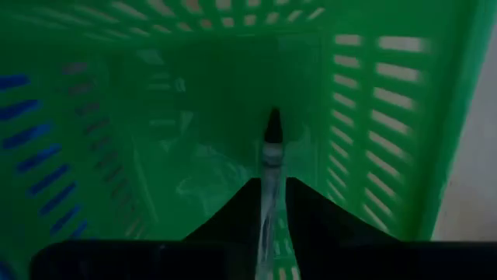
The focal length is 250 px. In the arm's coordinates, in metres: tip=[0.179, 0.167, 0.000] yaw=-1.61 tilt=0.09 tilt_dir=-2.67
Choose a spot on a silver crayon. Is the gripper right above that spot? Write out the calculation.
Silver crayon: pixel (271, 168)
Going straight down, the gripper lands at: (274, 183)
Offset right in the image ≈ -0.002 m
Offset up in the image ≈ 0.007 m
Image right, in the arm's axes = (cos(yaw), sin(yaw)) = (cos(-1.61), sin(-1.61)) = (-0.039, -0.999)
Image up, in the arm's axes = (-sin(yaw), cos(yaw)) = (0.999, -0.039)
Move = offset right × image right + offset up × image up = -0.002 × (-0.039, -0.999) + 0.007 × (0.999, -0.039) = (0.007, 0.002) m
New position = tip + move = (0.179, 0.167) + (0.007, 0.002) = (0.186, 0.169) m
Distance to move = √(0.007² + 0.002²) = 0.007 m
Lined up (within 0.02 m)? 0.007 < 0.02, so yes
